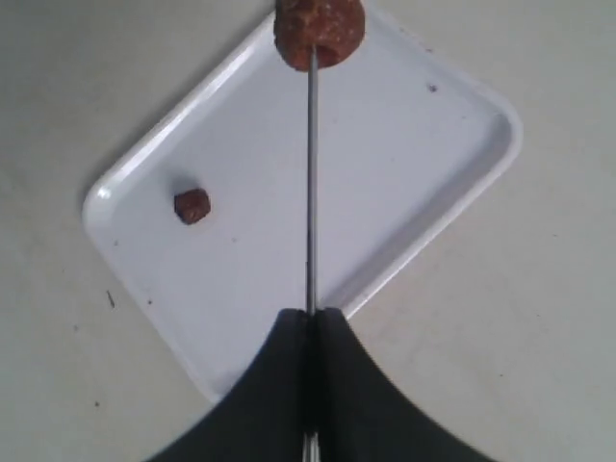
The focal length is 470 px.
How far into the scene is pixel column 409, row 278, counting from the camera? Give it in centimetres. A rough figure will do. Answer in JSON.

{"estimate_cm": 29}

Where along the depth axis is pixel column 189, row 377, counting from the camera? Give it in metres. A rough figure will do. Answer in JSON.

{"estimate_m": 0.31}

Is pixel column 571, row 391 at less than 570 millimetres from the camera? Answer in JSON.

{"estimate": true}

